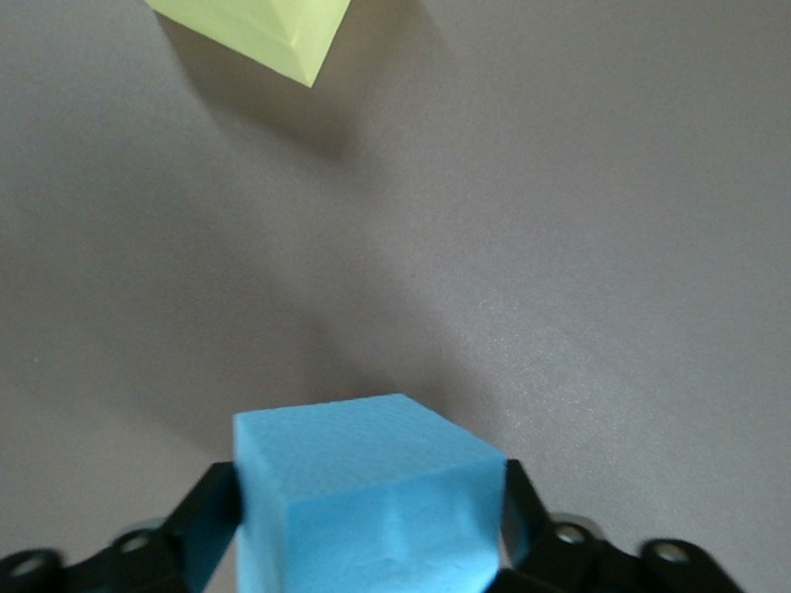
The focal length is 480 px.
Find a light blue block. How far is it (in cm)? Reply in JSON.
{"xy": [372, 497], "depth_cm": 10.7}
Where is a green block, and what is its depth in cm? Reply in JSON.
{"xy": [287, 36], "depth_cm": 12.9}
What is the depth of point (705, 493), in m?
0.18
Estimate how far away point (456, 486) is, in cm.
11.6
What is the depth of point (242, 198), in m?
0.17
